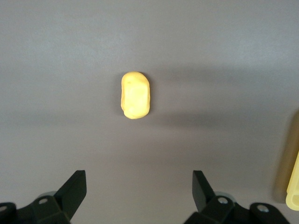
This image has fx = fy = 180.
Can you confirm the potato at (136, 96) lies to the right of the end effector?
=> no
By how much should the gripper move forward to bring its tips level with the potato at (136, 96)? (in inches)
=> 6.3
